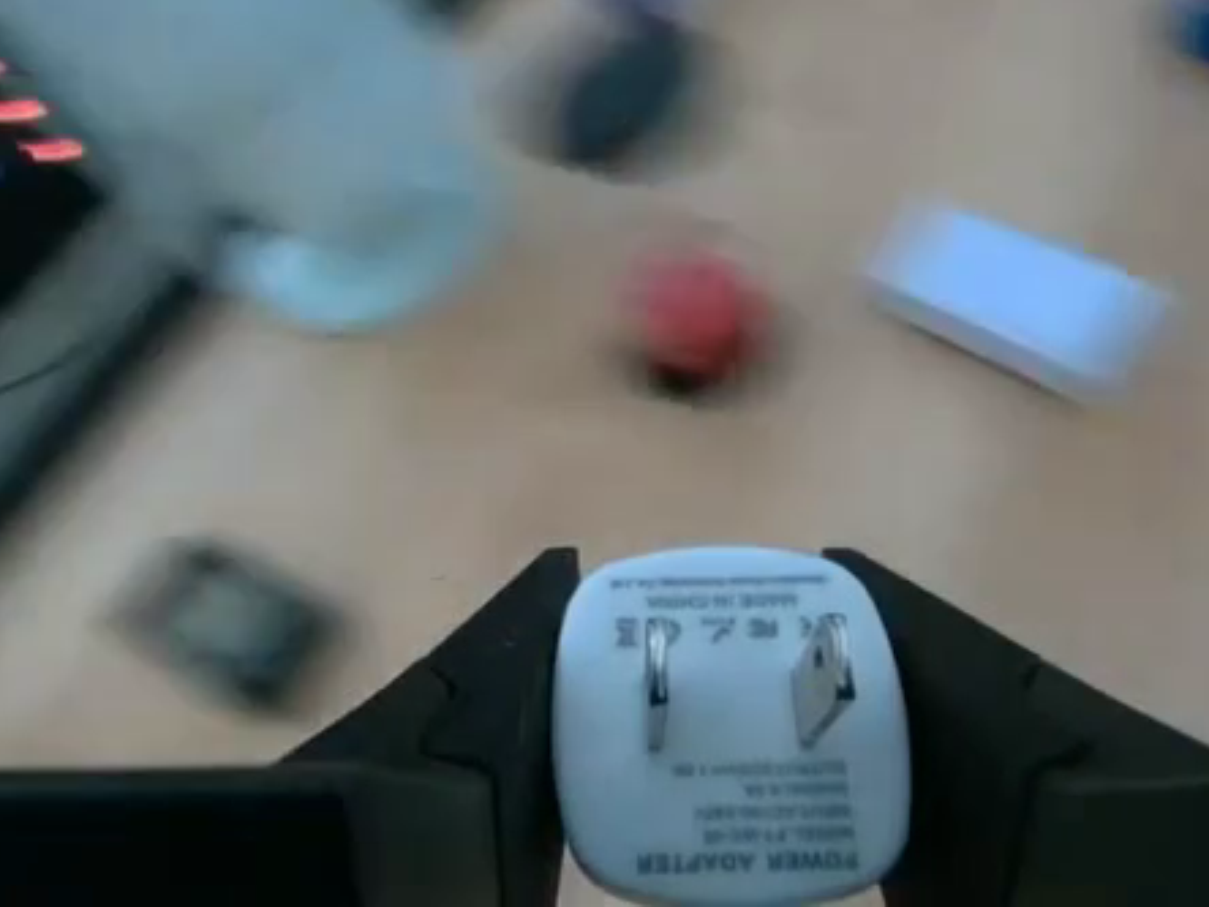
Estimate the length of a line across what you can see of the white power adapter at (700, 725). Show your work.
Physical size ≈ 2.9 cm
Edges: (554, 725), (905, 725)
Size in the image = 905 - 554 = 351 px
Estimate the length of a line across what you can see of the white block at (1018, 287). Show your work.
Physical size ≈ 3.4 cm
Edges: (985, 358), (1041, 240)
Size in the image = √((1041 - 985)² + (358 - 240)²) = 131 px
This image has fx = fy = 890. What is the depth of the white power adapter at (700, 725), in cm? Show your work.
Distance = focal length × physical size / size in the image = 890 × 2.9 / 351 = 7.4 cm
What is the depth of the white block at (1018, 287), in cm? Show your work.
Distance = focal length × physical size / size in the image = 890 × 3.4 / 131 = 23.1 cm
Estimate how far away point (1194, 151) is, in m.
0.25
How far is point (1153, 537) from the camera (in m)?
0.20
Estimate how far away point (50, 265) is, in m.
0.39
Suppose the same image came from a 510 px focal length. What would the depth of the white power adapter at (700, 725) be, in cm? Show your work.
Distance = focal length × physical size / size in the image = 510 × 2.9 / 351 = 4.2 cm
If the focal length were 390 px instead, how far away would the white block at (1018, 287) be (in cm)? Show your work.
Distance = focal length × physical size / size in the image = 390 × 3.4 / 131 = 10.1 cm
